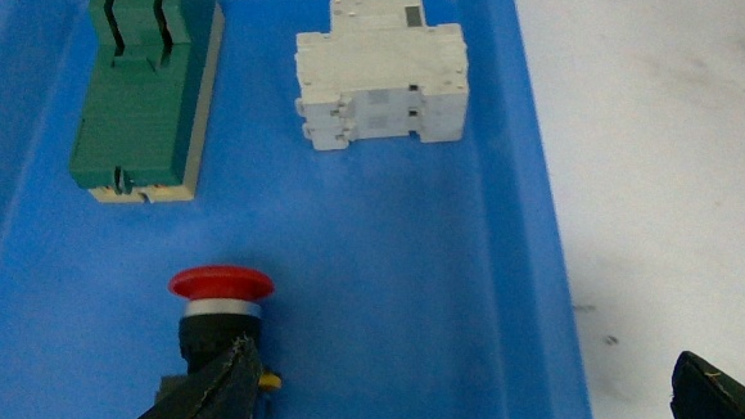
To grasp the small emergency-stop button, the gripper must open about 1.2 cm.
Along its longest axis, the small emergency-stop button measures 3.6 cm.
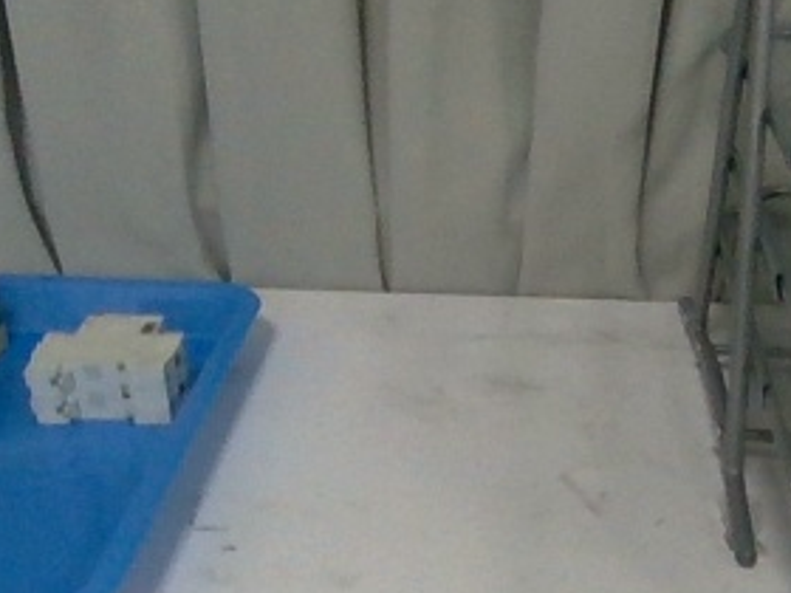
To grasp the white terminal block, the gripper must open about 8.7 cm.
